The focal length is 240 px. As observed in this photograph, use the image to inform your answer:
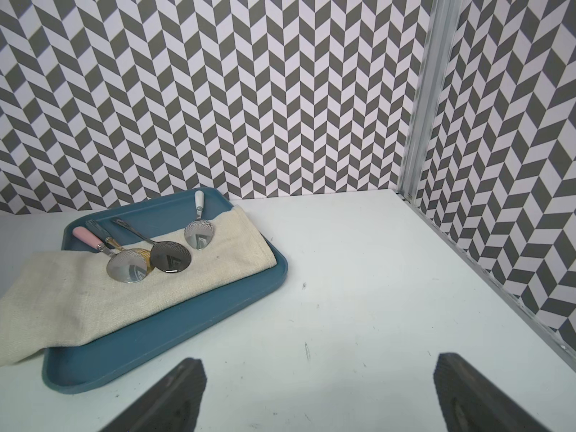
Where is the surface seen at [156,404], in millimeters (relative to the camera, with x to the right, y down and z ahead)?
(-36, 49, 67)

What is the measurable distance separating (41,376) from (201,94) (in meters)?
0.377

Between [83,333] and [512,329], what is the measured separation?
1.324ft

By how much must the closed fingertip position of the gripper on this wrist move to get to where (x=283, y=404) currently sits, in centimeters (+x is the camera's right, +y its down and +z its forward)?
(-1.4, 7.9, 8.5)

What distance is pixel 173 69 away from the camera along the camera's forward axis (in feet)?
1.297

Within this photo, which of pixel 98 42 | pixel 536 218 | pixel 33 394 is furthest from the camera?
pixel 98 42

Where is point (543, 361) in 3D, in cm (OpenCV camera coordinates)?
(22.7, 12.0, 19.6)

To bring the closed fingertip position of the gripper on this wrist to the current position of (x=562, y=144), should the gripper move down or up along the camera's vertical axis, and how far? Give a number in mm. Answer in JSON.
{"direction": "up", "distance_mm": 126}

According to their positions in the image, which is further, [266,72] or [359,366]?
[266,72]

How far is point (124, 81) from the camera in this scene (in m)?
0.396

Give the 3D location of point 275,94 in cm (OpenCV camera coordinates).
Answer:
(-1.8, -19.4, 42.4)

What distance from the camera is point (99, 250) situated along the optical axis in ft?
1.068

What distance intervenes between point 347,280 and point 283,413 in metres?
0.147

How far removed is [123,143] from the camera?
0.436 meters

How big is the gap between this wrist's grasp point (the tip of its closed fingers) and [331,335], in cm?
14.6

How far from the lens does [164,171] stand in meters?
0.464

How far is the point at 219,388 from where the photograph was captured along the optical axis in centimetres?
18.9

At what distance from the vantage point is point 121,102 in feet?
1.339

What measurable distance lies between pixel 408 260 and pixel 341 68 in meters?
0.314

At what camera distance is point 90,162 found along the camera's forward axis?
446 mm

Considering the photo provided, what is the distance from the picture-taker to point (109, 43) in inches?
14.71

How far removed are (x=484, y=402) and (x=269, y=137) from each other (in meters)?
0.442

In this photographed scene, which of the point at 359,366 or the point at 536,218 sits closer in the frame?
the point at 359,366

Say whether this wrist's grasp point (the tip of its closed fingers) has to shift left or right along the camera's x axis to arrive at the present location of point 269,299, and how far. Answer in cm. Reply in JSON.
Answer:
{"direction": "left", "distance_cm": 2.9}

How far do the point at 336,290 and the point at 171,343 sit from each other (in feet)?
0.553

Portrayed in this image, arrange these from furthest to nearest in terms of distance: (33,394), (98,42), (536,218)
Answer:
(98,42) → (536,218) → (33,394)
